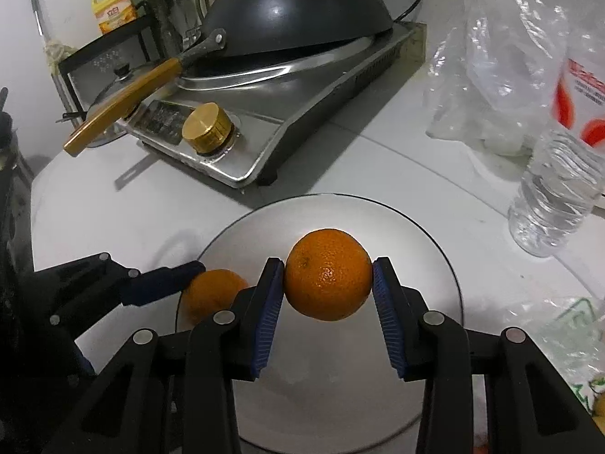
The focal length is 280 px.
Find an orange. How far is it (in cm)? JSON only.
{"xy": [327, 280], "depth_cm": 10.4}
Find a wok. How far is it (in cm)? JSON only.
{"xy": [302, 7], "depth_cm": 27.7}
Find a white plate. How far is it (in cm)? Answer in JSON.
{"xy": [327, 393], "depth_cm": 13.2}
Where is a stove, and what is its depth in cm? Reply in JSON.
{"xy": [277, 99], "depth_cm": 23.4}
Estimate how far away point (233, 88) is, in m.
0.26
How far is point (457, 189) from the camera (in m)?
0.24
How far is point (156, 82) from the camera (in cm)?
27.2
